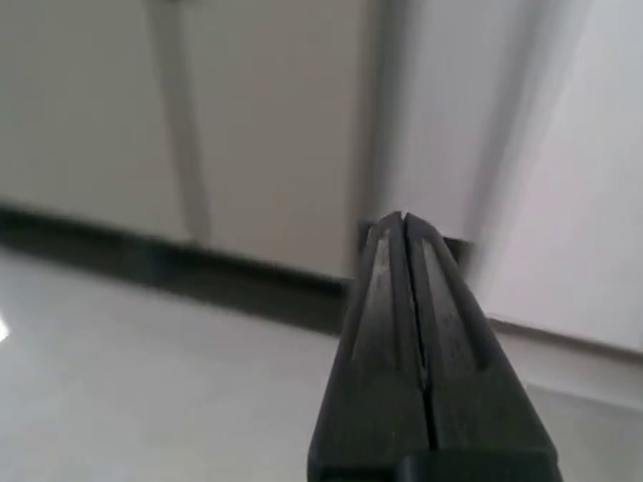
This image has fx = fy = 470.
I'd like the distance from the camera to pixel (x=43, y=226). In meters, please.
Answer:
0.955 m
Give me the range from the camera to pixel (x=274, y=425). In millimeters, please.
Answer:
676 mm
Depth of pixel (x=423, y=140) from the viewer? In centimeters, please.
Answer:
81.7 cm
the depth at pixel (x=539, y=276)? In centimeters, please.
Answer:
59.5 cm
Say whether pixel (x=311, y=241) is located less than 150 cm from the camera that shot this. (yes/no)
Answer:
Yes
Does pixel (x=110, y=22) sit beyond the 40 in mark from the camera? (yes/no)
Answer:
No
